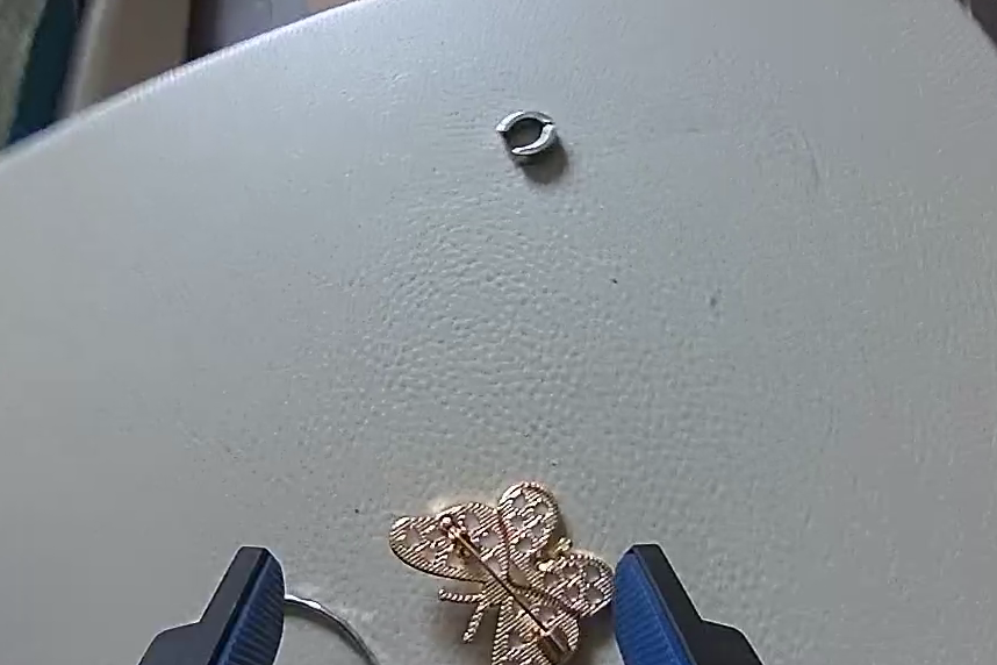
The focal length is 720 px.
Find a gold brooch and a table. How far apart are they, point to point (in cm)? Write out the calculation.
Gold brooch: at (509, 588), depth ≈ 12.9 cm
Table: at (782, 280), depth ≈ 13.4 cm
Difference across the image ≈ 8.2 cm
Depth difference = 13.4 - 12.9 = 0.5 cm
Total distance = √(difference across the image² + depth difference²) = √(8.2² + 0.5²) = 8.2 cm
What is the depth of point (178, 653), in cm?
8.4
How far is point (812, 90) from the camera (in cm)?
14.5
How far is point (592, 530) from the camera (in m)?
0.129
